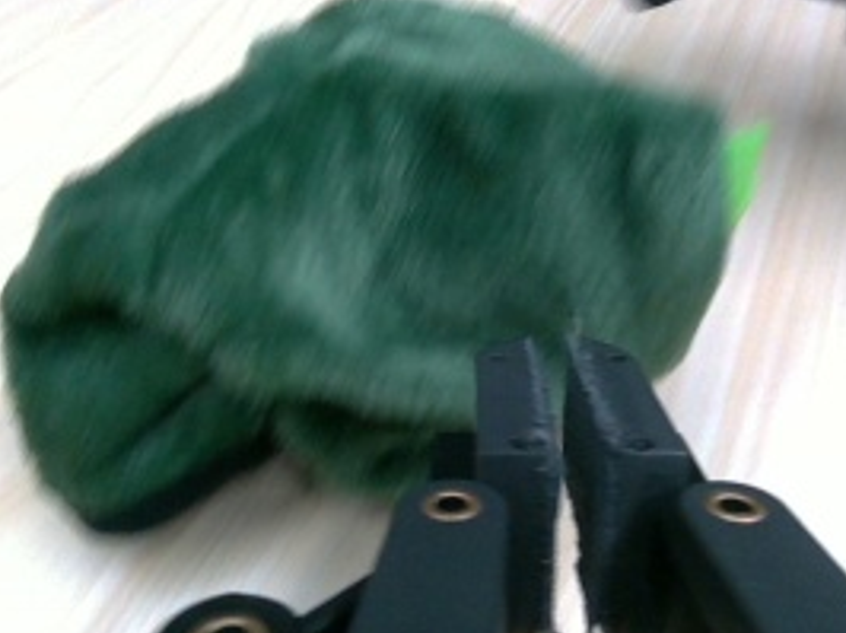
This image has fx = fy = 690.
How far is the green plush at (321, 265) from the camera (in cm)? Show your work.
Real span ≈ 15.6 cm
Endpoints: (16, 402), (687, 102)
Apparent span = sqrt((687 - 16)^2 + (402 - 102)^2) = 735 px
Distance = focal length * real span / apparent span = 690 * 15.6 / 735 = 14.6 cm
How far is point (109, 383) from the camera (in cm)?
14.5
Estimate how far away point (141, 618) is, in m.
0.154
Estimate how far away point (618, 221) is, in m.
0.144
